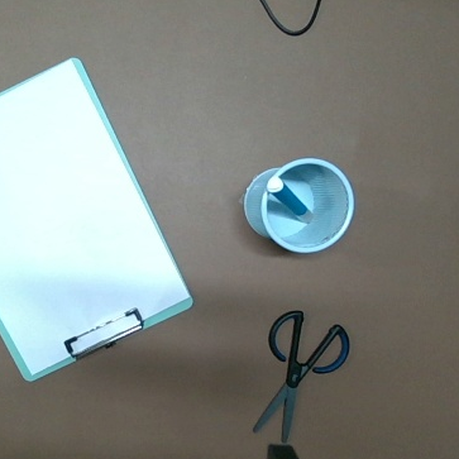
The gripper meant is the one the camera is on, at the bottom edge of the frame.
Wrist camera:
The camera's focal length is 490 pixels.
Q: How far is the mint-edged white clipboard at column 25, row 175 from where the fingertips are? (Unit: m) Answer in JSON.
A: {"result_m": 0.45}
Q: If the hand keeps moving straight where it points, how far until the fingertips are level with the blue marker? (Unit: m) Answer in JSON.
A: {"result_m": 0.29}
Q: What's the left-right separation from the fingertips to the blue marker? (Unit: m) Answer in JSON. Positive means right.
A: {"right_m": 0.12}
Q: If I want the jaws centered on the blue marker vertically in the wrist view, how far up or down do I go? (Unit: m) Answer in JSON. Use signs: + is down.
A: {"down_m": -0.11}
